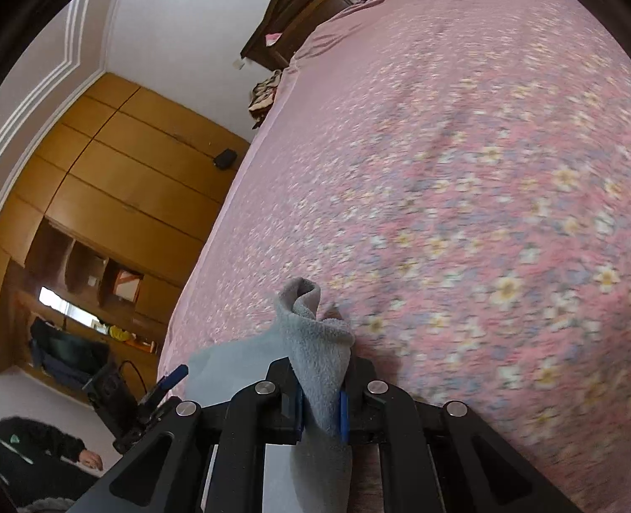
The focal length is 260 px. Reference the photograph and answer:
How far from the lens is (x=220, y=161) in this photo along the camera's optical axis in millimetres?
2102

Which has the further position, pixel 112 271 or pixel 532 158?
pixel 112 271

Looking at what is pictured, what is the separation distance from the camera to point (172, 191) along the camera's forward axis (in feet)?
6.067

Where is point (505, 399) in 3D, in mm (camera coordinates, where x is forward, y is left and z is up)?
(57, -62, -46)

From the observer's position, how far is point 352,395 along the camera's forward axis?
7.6cm

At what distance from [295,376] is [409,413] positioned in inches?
1.71

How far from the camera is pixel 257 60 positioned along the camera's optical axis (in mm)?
1561

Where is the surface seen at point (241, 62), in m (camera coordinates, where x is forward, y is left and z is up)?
(1.591, 0.610, 1.581)

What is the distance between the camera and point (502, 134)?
0.307ft

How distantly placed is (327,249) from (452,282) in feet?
0.351

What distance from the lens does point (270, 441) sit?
2.54 inches

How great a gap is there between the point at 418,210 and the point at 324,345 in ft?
0.271

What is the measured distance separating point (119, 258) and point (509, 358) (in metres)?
2.162

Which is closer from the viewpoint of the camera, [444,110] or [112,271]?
[444,110]

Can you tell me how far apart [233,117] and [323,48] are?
1427mm

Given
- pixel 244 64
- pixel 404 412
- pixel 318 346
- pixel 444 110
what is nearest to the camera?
pixel 404 412

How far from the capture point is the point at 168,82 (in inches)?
69.19

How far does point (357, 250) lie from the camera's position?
15.7 centimetres

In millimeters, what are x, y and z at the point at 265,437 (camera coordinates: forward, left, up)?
(64, 16, -55)

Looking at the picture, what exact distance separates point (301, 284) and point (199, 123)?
2.612 metres

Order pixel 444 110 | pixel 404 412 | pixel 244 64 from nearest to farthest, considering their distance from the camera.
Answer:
pixel 404 412, pixel 444 110, pixel 244 64

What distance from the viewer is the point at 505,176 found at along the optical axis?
8.8 centimetres
